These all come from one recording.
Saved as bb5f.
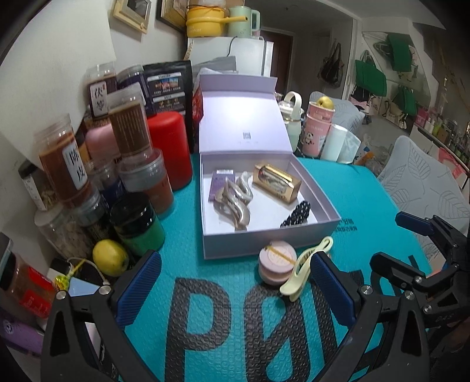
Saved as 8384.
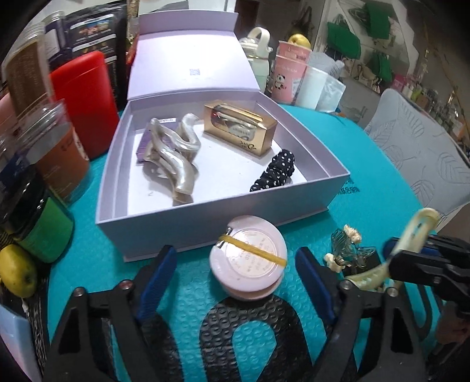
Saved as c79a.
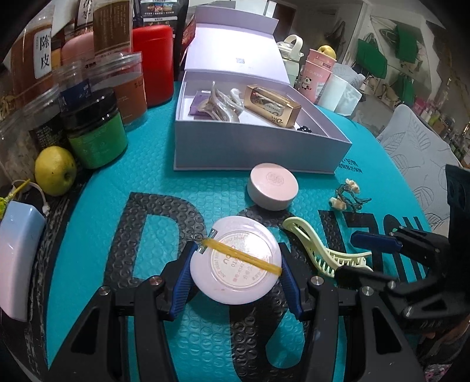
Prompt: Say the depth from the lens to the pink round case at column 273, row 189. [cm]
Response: 16.3 centimeters

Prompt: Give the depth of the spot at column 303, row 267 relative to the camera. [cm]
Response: 8.7 centimeters

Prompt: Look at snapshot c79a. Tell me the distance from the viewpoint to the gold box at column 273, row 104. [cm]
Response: 27.1 centimeters

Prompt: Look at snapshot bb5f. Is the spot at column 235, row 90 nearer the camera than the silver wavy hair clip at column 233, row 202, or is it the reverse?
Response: The silver wavy hair clip at column 233, row 202

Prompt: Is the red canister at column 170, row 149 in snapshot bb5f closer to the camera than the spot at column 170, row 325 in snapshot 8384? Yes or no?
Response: No

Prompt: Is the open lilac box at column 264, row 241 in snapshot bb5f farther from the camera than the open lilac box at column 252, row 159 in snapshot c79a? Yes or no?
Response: Yes

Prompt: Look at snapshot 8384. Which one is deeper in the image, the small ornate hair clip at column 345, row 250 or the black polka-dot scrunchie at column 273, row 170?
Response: The black polka-dot scrunchie

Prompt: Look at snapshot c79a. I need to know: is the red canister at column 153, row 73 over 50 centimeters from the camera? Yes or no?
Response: No

